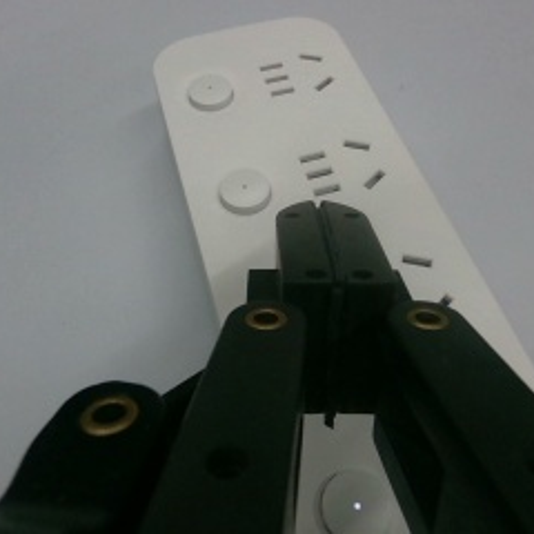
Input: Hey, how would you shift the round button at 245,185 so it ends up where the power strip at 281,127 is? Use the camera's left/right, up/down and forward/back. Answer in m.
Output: 0.010 meters to the right, 0.020 meters up, 0.013 meters forward.
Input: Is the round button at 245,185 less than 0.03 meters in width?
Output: Yes.
